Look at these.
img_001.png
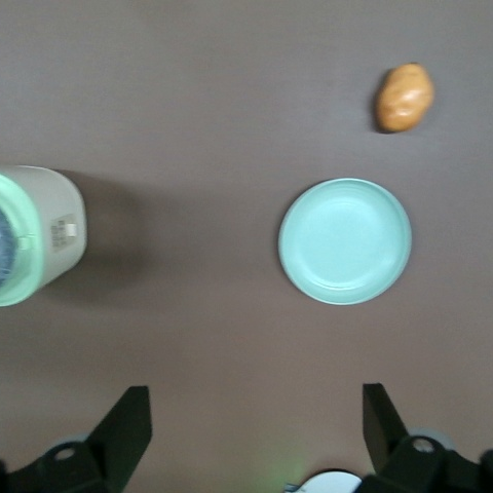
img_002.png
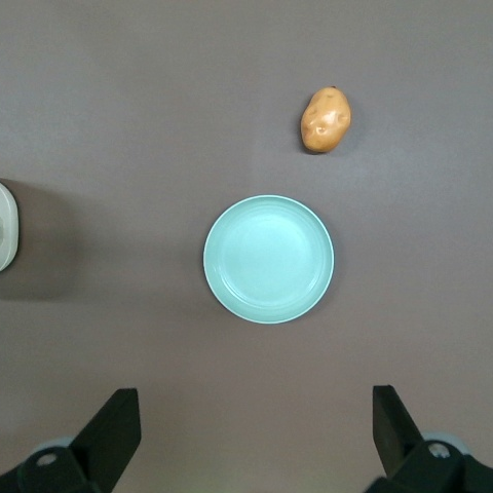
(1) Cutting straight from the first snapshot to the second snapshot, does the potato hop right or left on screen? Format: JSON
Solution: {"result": "left"}
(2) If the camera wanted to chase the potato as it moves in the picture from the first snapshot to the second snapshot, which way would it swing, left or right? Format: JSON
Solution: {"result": "left"}
